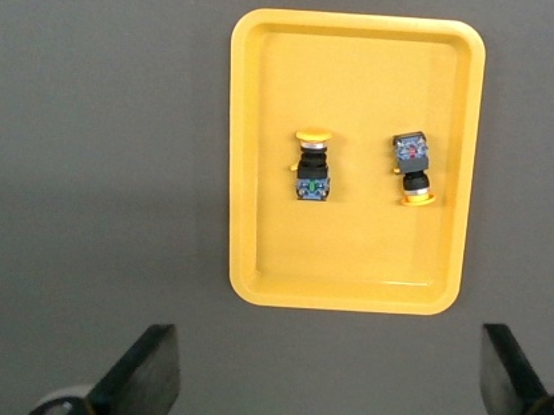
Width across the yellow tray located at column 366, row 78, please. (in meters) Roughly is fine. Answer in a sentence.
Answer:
Side to side, the width of the yellow tray located at column 366, row 78 is about 0.27 meters.
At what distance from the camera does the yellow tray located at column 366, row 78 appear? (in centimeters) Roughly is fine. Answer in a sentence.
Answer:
Relative to the camera, the yellow tray located at column 366, row 78 sits at a depth of 57 centimeters.
